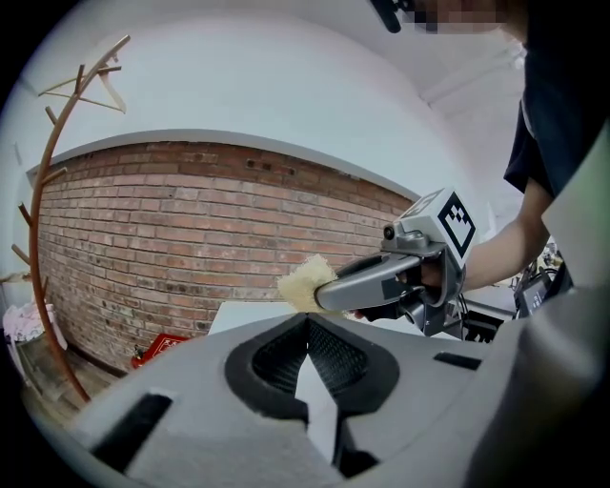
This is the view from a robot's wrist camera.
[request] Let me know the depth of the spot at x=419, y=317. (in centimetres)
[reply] Around 11.8 centimetres
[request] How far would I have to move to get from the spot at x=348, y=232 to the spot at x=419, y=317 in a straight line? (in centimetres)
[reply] Around 66.3 centimetres
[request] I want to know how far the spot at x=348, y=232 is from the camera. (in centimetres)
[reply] Around 75.6 centimetres
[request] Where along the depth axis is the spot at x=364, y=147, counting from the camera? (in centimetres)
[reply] Around 59.9 centimetres
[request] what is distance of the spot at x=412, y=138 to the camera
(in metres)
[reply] Around 0.723 metres
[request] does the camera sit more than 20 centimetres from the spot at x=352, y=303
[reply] Nope
